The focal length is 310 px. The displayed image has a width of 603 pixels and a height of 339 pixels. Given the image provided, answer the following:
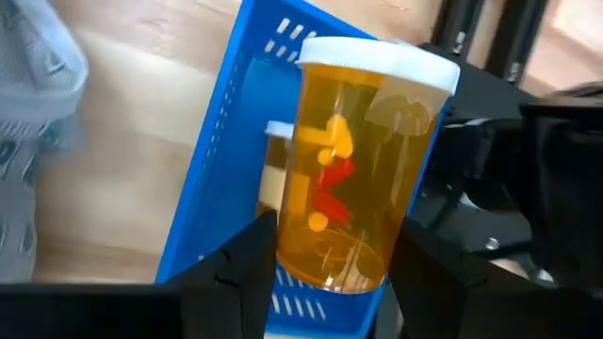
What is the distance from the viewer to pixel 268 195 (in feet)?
0.564

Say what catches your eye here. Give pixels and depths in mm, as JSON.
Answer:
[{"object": "white cap", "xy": [378, 61], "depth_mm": 71}, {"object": "small blue bin", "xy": [221, 161], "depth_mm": 187}]

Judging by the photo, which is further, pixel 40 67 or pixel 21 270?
pixel 21 270

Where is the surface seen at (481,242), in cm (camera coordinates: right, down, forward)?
(12.8, 5.1, 21.7)

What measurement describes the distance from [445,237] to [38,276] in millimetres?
250

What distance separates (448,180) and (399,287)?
103mm

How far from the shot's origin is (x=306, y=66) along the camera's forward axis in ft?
0.279

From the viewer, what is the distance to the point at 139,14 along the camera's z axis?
168mm

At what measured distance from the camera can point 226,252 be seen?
0.071m

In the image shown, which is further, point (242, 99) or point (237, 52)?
point (242, 99)

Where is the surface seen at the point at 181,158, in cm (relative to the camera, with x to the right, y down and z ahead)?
(-7.3, -0.7, 18.5)

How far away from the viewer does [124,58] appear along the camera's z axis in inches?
6.64

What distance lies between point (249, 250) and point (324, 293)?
0.403 ft

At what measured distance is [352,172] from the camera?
3.12 inches

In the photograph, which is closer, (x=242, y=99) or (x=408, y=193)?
(x=408, y=193)

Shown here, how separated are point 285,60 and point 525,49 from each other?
18.9 centimetres

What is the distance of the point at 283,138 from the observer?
0.164 metres

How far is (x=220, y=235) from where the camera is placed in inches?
7.63
